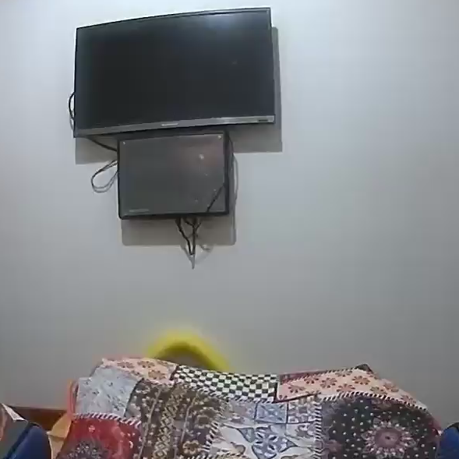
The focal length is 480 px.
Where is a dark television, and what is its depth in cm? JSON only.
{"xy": [169, 175], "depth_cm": 161.5}
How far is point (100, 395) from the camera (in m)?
0.945
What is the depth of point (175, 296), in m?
1.764
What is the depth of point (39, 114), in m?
1.690
